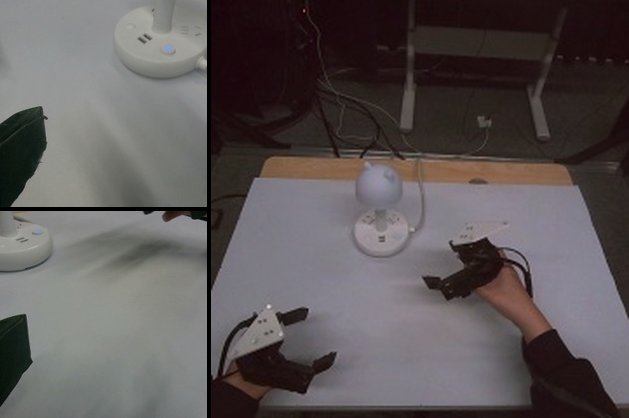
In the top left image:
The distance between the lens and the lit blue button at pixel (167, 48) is 199 millimetres.
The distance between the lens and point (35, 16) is 328 millimetres.
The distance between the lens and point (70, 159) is 177 millimetres.
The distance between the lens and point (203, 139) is 169 millimetres.
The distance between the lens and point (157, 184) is 153 millimetres.
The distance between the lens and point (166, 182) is 153 millimetres.
